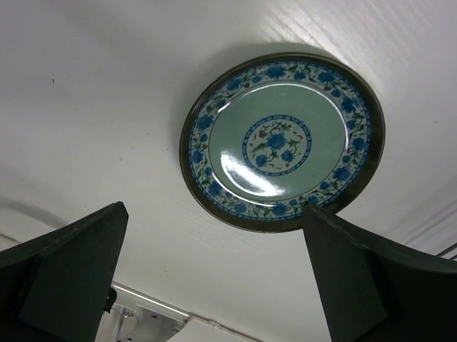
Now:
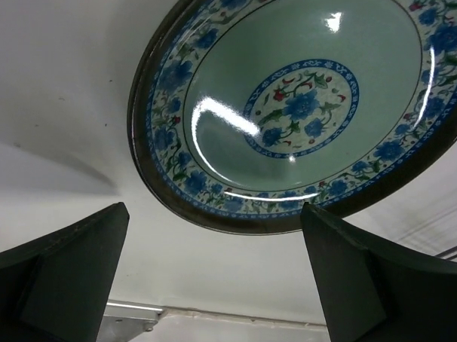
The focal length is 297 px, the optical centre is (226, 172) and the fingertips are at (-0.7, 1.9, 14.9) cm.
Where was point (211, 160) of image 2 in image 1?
[225, 174]
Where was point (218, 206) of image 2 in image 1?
[229, 207]
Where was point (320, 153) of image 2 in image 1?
[295, 174]
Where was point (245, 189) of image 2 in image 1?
[247, 198]
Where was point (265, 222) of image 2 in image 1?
[262, 224]
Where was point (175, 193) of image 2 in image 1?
[202, 192]
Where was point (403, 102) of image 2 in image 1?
[341, 140]
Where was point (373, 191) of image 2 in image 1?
[336, 204]
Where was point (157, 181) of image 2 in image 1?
[192, 182]
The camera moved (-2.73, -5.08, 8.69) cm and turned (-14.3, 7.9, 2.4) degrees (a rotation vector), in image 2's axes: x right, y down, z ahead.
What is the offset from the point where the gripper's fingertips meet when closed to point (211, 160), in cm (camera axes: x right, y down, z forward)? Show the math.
Same point in image 1: (225, 174)
Lens distortion: small
Corrected for the turn = (225, 174) rotated by (14.3, -7.9, -2.4) degrees = (181, 99)
Shift in y = 99 − 160 = -61 px
Pixels from centre = 99 − 172 = -73 px
Depth = (focal length × move down − pixels from centre × move ahead) ÷ shift = (297 × (-5.08) − (-73) × 8.69) ÷ (-61) = (-1508.76 − (-634.37)) ÷ (-61) = -874.39 ÷ (-61) = 14.3 cm
Right of the camera = (x − centre x) × depth ÷ focal length = (211 − 226) × 14.3 ÷ 297 = -0.7 cm
Down from the camera = (y − centre y) × depth ÷ focal length = (160 − 172) × 14.3 ÷ 297 = -0.6 cm
From the fingertips = (right, down, depth) − fingertips = (-0.7, -0.6, 14.3) − (-0.7, 1.9, 14.9) = (0.0, -2.5, -0.6) cm
Between the fingers? no
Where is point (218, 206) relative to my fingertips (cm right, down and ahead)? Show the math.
Same point in image 1: (229, 207)
Lens distortion: small
Corrected for the turn = (229, 207) rotated by (14.3, -7.9, -2.4) degrees = (188, 133)
Shift in y = 133 − 206 = -73 px
Pixels from centre = 133 − 172 = -39 px
Depth = (focal length × move down − pixels from centre × move ahead) ÷ shift = (297 × (-5.08) − (-39) × 8.69) ÷ (-73) = (-1508.76 − (-338.91)) ÷ (-73) = -1169.85 ÷ (-73) = 16.0 cm
Right of the camera = (x − centre x) × depth ÷ focal length = (218 − 226) × 16.0 ÷ 297 = -0.4 cm
Down from the camera = (y − centre y) × depth ÷ focal length = (206 − 172) × 16.0 ÷ 297 = 1.8 cm
From the fingertips = (right, down, depth) − fingertips = (-0.4, 1.8, 16.0) − (-0.7, 1.9, 14.9) = (0.3, -0.1, 1.1) cm
Between the fingers? maybe
